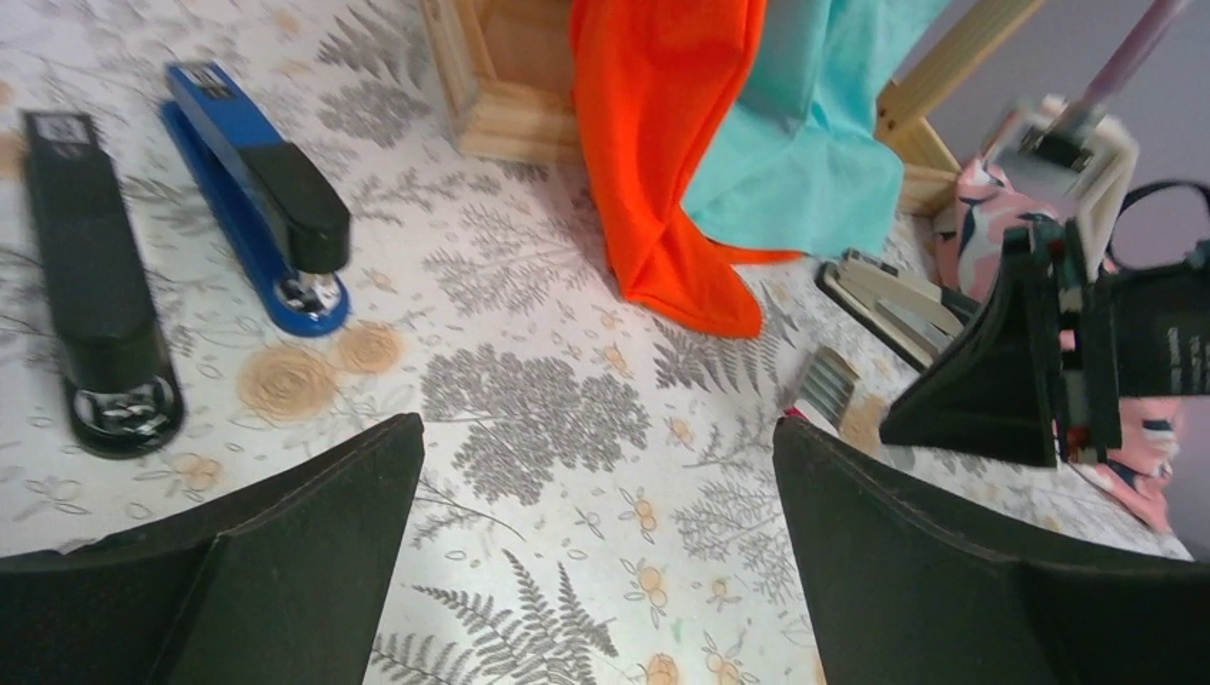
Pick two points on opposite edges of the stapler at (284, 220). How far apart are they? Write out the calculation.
Physical size ≈ 14.7 cm
Endpoints: (199, 62), (341, 323)
Size in pixels = √((341 − 199)² + (323 − 62)²) = 297 px
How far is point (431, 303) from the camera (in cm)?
33.4
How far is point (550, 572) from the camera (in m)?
0.288
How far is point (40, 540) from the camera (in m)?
0.211
